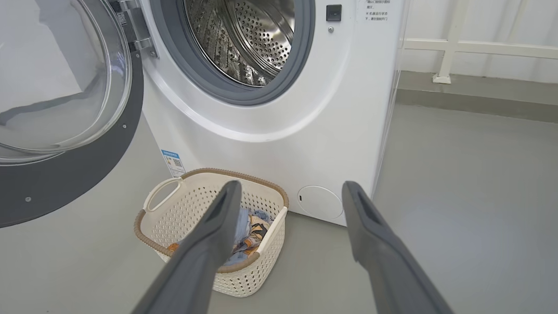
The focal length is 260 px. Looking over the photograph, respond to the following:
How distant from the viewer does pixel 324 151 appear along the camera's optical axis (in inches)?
18.26

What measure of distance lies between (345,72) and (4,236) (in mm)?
935

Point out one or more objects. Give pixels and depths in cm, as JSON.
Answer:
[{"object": "blue label", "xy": [173, 162], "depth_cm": 70.4}, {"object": "door hinge", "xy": [134, 22], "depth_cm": 46.5}]

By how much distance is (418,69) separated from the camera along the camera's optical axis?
3.548 feet

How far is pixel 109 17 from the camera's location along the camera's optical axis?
42.6 cm

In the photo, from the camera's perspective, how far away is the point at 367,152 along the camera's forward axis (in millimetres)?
425

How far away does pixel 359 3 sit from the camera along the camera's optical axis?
30.7 centimetres

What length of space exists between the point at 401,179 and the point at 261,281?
45.7 cm

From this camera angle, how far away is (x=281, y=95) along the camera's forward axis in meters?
0.459

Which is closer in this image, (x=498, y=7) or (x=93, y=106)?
(x=93, y=106)

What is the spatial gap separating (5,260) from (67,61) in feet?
1.823

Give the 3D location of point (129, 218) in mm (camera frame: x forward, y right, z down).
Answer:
(675, -386, 160)

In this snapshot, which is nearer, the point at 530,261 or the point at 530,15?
the point at 530,261

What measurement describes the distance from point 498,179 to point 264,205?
61.8 centimetres

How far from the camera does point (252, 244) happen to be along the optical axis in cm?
48.9

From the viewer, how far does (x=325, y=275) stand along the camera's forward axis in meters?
0.502

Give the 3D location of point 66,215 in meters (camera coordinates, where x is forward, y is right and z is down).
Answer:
(0.708, -0.582, 0.160)

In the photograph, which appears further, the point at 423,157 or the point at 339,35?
the point at 423,157
